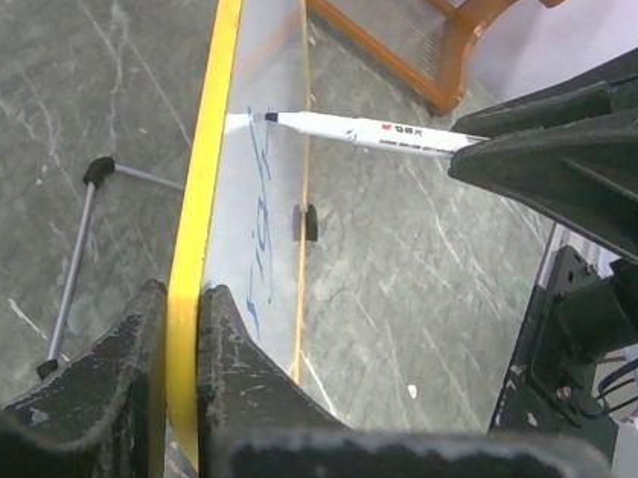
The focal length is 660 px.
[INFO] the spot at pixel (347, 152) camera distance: 58.4 cm
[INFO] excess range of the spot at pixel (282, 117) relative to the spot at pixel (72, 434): 17.9 cm
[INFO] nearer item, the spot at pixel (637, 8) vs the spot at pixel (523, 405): the spot at pixel (523, 405)
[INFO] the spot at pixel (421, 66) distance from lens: 70.8 cm
